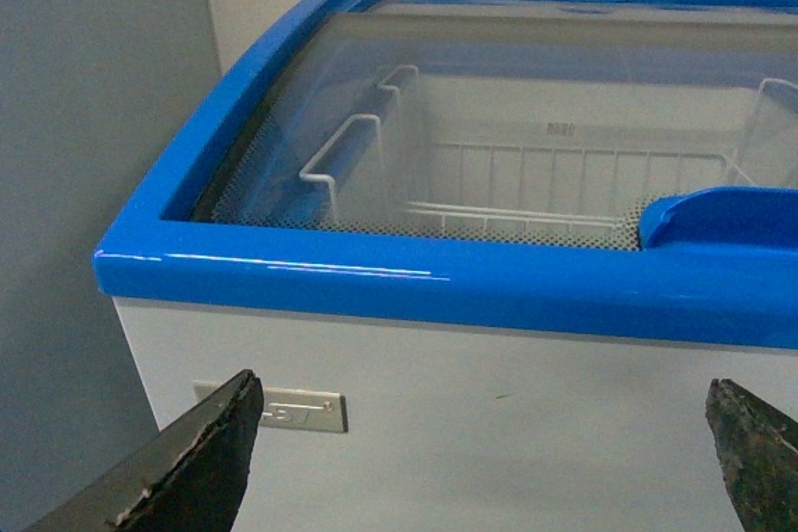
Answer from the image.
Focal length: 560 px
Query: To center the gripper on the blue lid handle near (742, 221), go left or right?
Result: right
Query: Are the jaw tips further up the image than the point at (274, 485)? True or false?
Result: true
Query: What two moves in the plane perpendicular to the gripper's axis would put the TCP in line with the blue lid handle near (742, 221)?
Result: 11.6 cm to the right, 2.3 cm down
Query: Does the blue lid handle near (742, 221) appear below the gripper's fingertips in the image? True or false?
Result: false
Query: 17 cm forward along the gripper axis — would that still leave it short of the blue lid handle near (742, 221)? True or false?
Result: false
